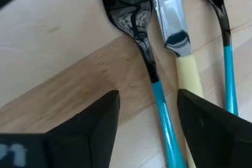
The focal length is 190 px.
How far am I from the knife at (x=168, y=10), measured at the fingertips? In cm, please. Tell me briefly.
4.9 centimeters.
